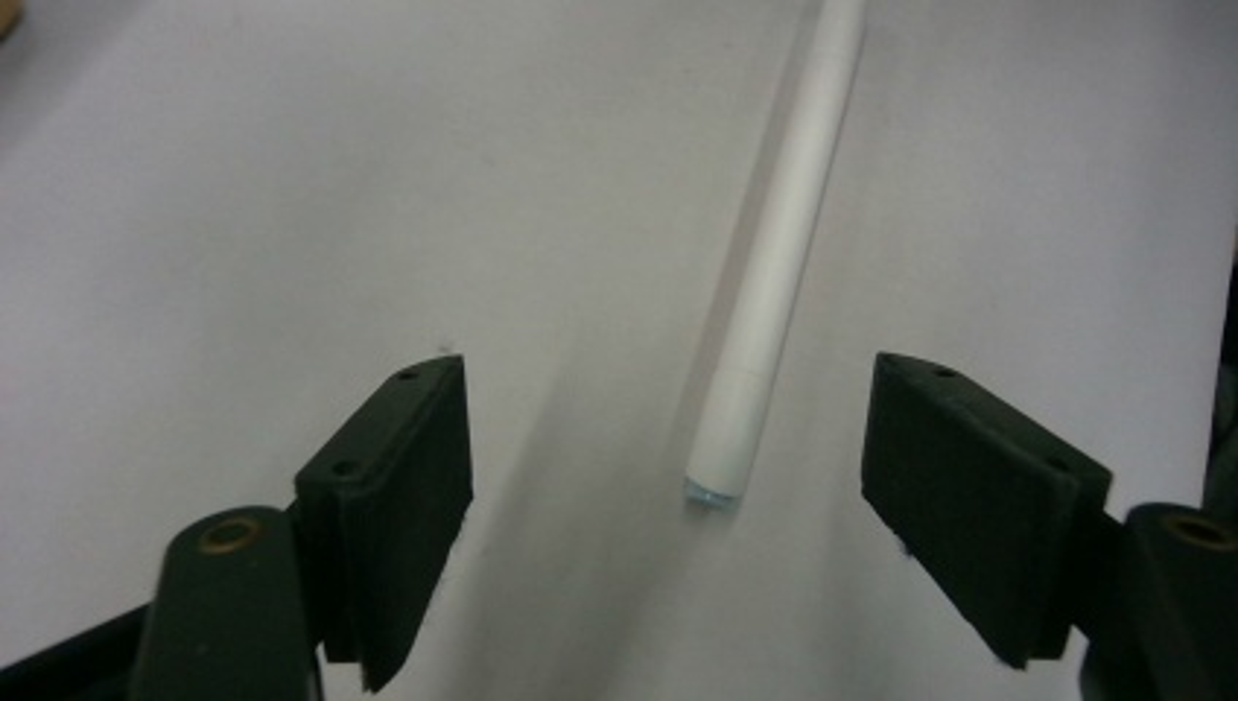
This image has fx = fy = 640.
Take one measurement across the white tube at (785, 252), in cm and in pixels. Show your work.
Actual size ≈ 1.2 cm
Endpoints: (755, 244), (803, 257)
Apparent size = √((803 − 755)² + (257 − 244)²) = 50 px
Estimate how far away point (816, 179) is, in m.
0.158
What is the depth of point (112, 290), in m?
0.140
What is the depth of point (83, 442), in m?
0.130
